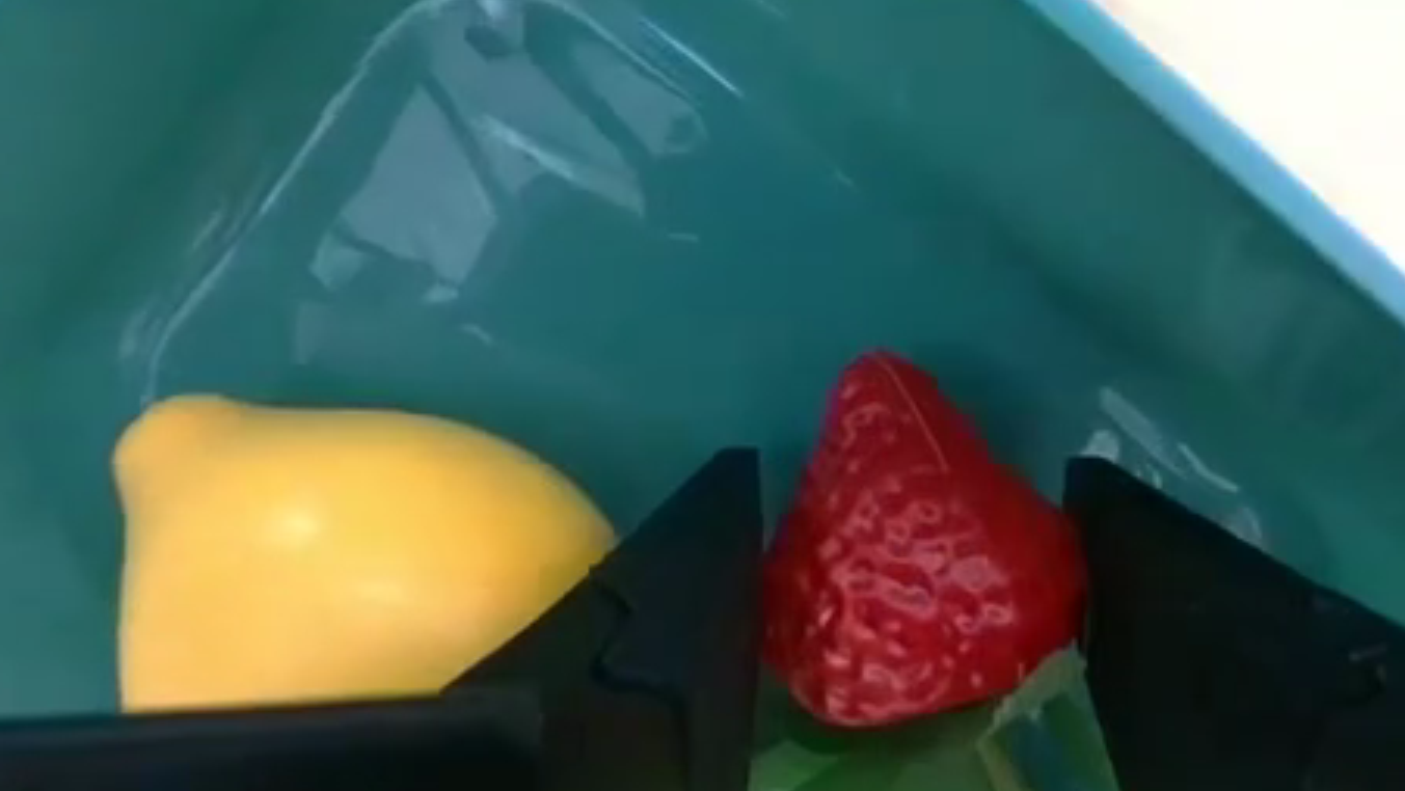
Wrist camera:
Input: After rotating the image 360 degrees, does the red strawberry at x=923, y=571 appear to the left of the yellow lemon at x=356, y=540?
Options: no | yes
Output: no
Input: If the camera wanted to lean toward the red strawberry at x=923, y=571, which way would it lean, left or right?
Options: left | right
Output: right
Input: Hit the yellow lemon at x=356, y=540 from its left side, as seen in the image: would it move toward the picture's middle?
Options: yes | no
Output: yes
